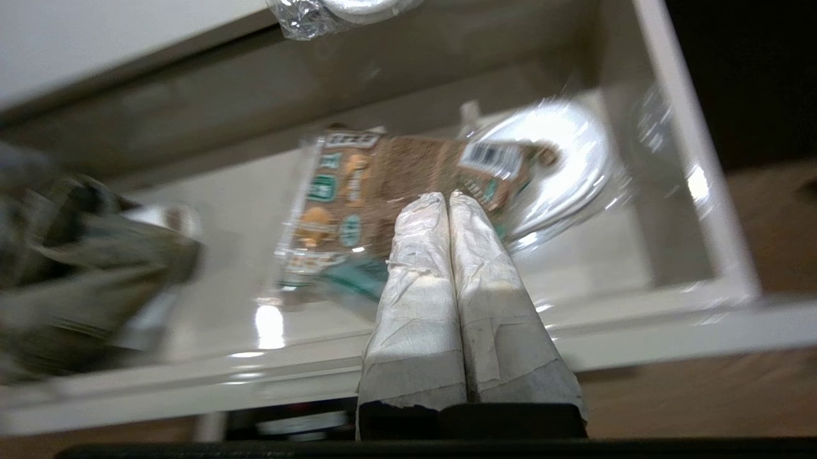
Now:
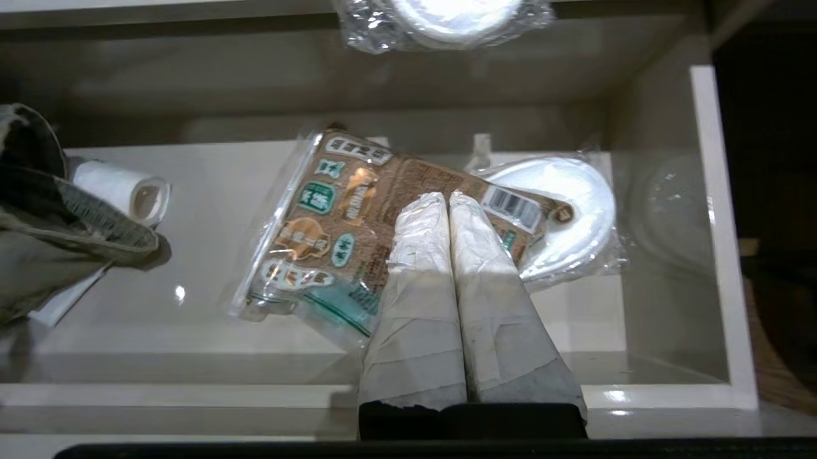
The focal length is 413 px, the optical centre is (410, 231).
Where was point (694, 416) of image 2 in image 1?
[685, 316]
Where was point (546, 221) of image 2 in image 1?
[530, 166]
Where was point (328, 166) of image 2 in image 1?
[327, 159]
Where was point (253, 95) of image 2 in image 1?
[262, 115]
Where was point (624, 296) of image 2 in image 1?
[638, 228]
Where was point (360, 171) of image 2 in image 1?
[354, 157]
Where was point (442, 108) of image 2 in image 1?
[427, 87]
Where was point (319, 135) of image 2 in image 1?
[322, 137]
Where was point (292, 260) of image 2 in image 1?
[311, 247]
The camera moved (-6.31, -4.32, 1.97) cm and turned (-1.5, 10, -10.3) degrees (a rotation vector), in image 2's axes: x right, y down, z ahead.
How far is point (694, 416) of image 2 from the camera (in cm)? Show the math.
In image 1: (685, 316)
Lens distortion: small
Corrected for the turn = (685, 316) rotated by (1.5, -10, 10.3) degrees = (574, 335)
Shift in x = 574 - 694 = -120 px
Pixels from centre = 574 - 410 = 164 px
Depth = (focal length * move right - pixels from centre * move ahead) / shift = (413 * (-6.31) - 164 * 1.97) / (-120) = (-2606.03 - 323.08) / (-120) = -2929.11 / (-120) = 24.4 cm
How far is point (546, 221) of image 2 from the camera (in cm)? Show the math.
In image 1: (530, 166)
Lens distortion: small
Corrected for the turn = (530, 166) rotated by (1.5, -10, 10.3) degrees = (466, 173)
Shift in x = 466 - 546 = -80 px
Pixels from centre = 466 - 410 = 56 px
Depth = (focal length * move right - pixels from centre * move ahead) / shift = (413 * (-6.31) - 56 * 1.97) / (-80) = (-2606.03 - 110.32) / (-80) = -2716.35 / (-80) = 34.0 cm
